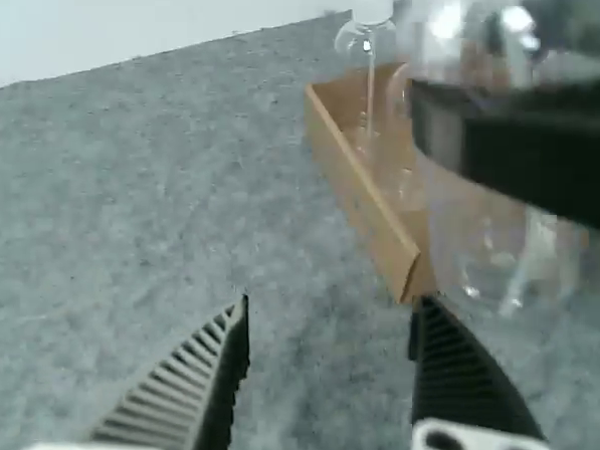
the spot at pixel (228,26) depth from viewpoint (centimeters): 43.7
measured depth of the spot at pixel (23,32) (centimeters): 38.3
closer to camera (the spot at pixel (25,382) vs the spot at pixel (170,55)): spot at pixel (25,382)
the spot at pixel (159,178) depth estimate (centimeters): 32.9
